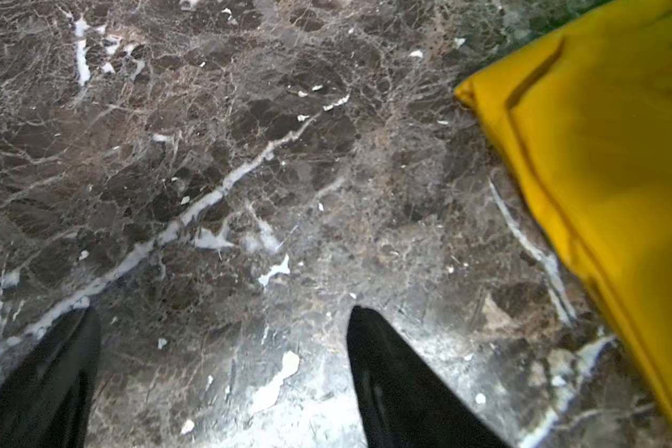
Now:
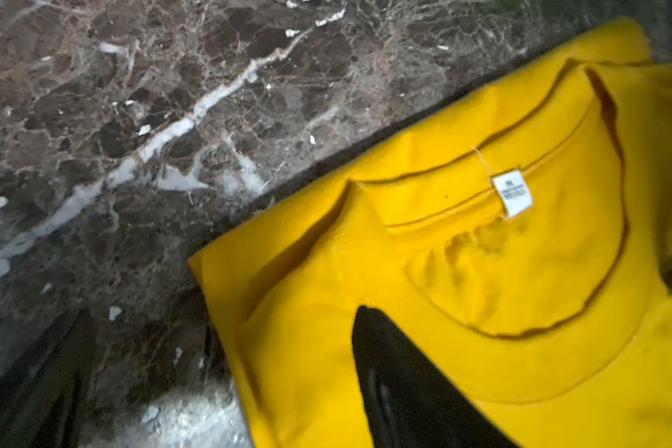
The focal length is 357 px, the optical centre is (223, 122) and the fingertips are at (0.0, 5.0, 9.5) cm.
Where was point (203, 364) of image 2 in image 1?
[229, 391]
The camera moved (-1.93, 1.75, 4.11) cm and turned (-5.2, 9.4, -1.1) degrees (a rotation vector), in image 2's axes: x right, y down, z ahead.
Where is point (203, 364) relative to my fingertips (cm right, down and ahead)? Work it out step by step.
Match in image 1: (229, 391)
Lens distortion: small
Without the rotation = (229, 391) rotated by (5.2, -9.4, 1.1) degrees = (167, 346)
Disparity in x = 167 − 203 = -36 px
Pixels from centre = 167 − 223 = -56 px
Depth = (focal length × move right − pixels from centre × move ahead) ÷ disparity = (357 × (-1.93) − (-56) × 4.11) ÷ (-36) = (-689.01 − (-230.16)) ÷ (-36) = -458.85 ÷ (-36) = 12.7 cm
Right of the camera ≈ -0.7 cm
Down from the camera ≈ 8.0 cm
Offset = (right, down, depth) − fingertips = (-0.7, 8.0, 12.7) − (0.0, 5.0, 9.5) = (-0.7, 3.0, 3.2) cm
Would closing now pinch that exact spot? no
